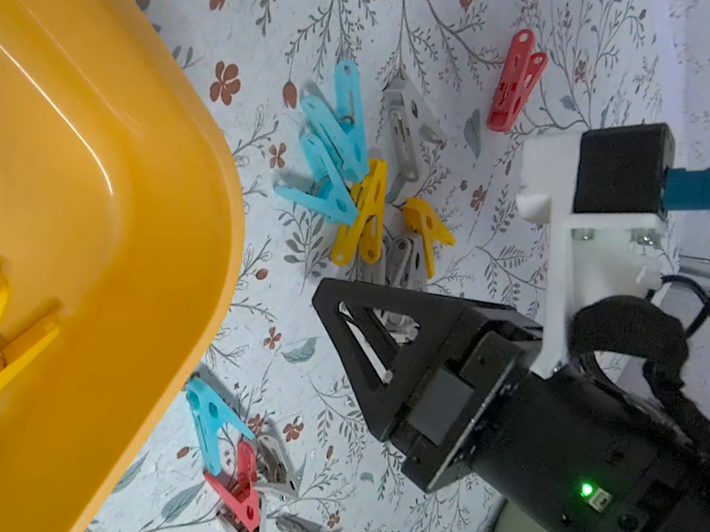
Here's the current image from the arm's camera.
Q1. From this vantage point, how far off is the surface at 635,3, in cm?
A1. Approximately 53.3cm

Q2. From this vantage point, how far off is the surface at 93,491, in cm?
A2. Approximately 15.7cm

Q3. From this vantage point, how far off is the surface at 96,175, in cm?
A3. Approximately 19.1cm

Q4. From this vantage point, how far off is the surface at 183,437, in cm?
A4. Approximately 26.7cm

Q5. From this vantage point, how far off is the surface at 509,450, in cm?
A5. Approximately 23.5cm

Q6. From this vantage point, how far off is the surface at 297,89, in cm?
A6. Approximately 27.1cm

